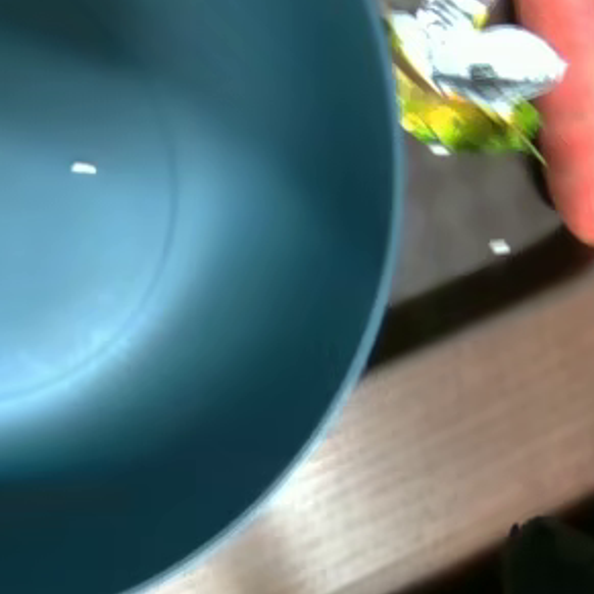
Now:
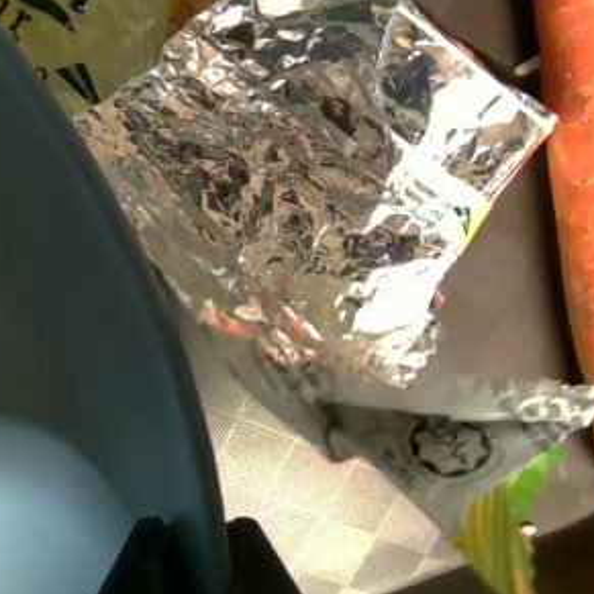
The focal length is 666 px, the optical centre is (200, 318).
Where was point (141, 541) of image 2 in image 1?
on the gripper
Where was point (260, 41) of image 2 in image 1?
out of view
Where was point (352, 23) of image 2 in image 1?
out of view
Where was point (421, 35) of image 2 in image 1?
out of view
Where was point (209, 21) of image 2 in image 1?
out of view
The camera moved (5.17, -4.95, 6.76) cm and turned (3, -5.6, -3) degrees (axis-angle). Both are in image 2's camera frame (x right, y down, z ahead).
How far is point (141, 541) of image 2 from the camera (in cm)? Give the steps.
Same point in image 1: it moves with the camera, so can't triangulate
Estimated depth ~ 8.4 cm
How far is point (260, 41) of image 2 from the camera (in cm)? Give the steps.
Same point in image 1: out of view, so can't triangulate
Estimated depth ~ 9.3 cm
